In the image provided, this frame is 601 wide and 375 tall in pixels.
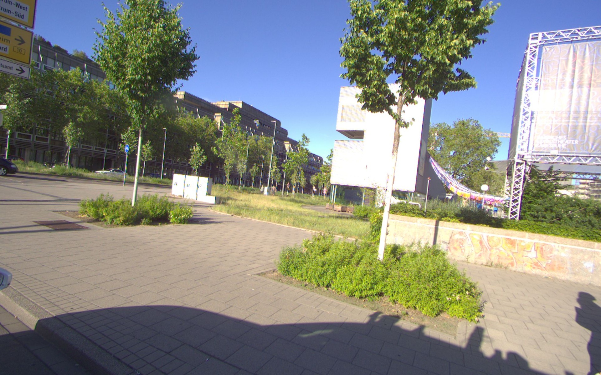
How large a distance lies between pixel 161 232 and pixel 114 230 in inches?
38.3

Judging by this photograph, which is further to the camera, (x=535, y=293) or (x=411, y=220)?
(x=411, y=220)

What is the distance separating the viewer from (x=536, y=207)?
13801 millimetres

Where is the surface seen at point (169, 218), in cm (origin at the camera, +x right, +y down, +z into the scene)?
(-375, 63, 877)

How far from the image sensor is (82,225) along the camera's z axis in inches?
284

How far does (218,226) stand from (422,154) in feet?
94.0

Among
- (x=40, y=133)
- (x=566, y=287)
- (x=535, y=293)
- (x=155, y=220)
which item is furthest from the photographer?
(x=40, y=133)

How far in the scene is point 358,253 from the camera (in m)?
5.98

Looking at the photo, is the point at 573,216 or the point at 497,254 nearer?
the point at 497,254

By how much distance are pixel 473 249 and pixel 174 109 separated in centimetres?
901

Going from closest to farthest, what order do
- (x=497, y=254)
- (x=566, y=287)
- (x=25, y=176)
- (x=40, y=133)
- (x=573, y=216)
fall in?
1. (x=566, y=287)
2. (x=497, y=254)
3. (x=573, y=216)
4. (x=25, y=176)
5. (x=40, y=133)

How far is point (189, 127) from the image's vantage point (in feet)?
227

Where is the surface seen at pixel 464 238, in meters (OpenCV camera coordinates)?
(4.22, 1.07, 7.99)

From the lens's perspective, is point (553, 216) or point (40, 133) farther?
point (40, 133)

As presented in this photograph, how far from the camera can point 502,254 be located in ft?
24.8

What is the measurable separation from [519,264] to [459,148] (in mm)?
66486

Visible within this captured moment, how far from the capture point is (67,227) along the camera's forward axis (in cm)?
675

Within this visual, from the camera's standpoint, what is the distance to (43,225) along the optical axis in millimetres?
6692

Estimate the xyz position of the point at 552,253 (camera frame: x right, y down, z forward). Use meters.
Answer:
(5.75, 1.29, 7.10)

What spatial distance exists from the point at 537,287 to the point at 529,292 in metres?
0.64

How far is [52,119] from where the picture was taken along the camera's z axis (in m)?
48.1

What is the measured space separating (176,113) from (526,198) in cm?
1529

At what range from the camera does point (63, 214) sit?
8455 millimetres
